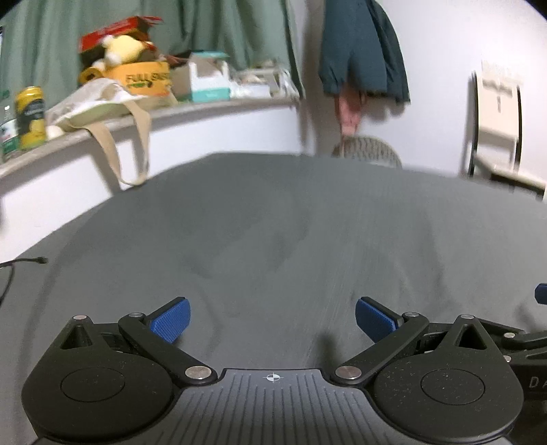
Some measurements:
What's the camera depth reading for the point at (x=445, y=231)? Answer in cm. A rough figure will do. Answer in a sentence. The image puts the point at (x=445, y=231) at a depth of 29cm.
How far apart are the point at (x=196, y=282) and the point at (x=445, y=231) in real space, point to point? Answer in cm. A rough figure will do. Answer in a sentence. The point at (x=445, y=231) lies at a distance from the point at (x=196, y=282) of about 31cm.
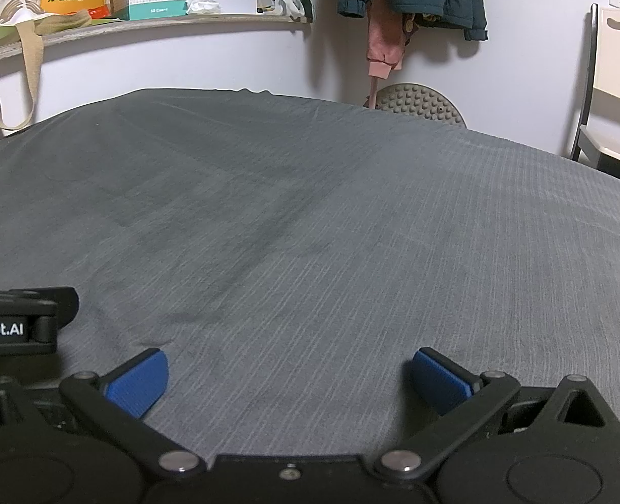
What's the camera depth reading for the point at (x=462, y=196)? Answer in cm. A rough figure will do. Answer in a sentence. The image puts the point at (x=462, y=196) at a depth of 30cm.
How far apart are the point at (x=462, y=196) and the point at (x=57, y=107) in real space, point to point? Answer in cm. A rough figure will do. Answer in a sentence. The point at (x=57, y=107) lies at a distance from the point at (x=462, y=196) of about 68cm.
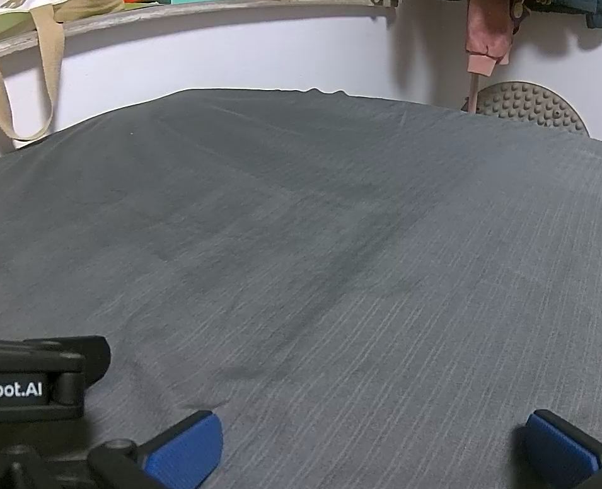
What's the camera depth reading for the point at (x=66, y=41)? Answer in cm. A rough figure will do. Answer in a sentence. The image puts the point at (x=66, y=41) at a depth of 60cm.
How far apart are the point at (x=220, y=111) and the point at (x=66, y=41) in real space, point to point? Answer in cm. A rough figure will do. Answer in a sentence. The point at (x=66, y=41) lies at a distance from the point at (x=220, y=111) of about 29cm.
